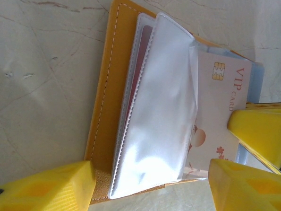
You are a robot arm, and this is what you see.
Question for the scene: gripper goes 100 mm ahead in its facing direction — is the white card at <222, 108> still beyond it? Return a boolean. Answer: False
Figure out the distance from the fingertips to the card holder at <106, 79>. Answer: 49 mm
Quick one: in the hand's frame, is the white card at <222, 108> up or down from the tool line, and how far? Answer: 9 mm up
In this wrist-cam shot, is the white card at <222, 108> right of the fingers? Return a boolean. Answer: True
